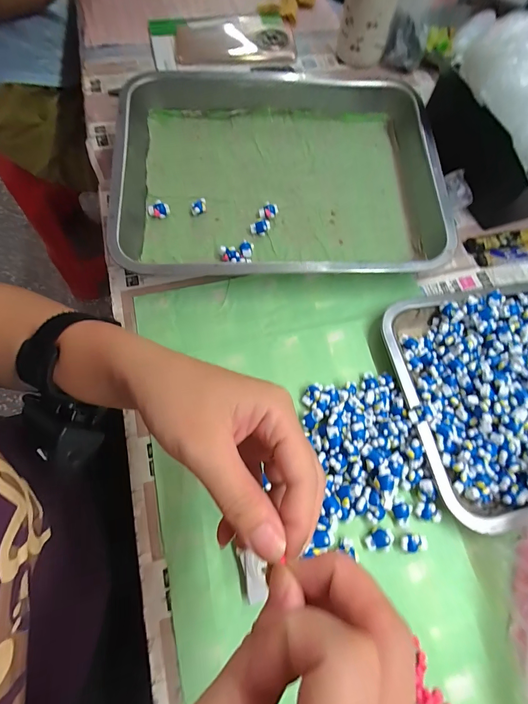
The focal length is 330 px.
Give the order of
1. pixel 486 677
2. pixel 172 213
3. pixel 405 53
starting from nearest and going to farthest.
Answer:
pixel 486 677
pixel 172 213
pixel 405 53

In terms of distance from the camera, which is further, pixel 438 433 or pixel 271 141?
pixel 271 141

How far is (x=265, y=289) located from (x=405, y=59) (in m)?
0.38

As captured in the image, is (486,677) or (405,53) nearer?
(486,677)

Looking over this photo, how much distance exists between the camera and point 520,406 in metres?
0.28

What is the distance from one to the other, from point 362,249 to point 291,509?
1.043 feet

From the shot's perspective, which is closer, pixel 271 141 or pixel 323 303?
pixel 323 303

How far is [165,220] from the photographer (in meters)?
0.38

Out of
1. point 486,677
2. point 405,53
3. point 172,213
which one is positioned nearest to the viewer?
point 486,677

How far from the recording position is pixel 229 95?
0.41 metres

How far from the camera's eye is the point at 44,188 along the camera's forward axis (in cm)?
92.6

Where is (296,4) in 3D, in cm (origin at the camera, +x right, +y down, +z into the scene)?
(4.7, -50.4, 47.1)

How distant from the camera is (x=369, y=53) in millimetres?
440

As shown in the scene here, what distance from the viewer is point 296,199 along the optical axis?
0.39 m

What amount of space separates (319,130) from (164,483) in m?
0.44

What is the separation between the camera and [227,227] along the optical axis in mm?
376

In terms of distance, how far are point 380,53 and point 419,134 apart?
179 millimetres

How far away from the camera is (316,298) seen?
0.34 m

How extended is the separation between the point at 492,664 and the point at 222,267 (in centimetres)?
38.5

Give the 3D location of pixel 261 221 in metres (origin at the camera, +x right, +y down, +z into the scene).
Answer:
(-0.003, -0.148, 0.367)

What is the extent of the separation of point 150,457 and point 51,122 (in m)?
0.90

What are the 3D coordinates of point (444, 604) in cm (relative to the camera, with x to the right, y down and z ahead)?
(13.9, 19.4, 25.1)

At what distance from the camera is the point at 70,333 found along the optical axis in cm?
21.3
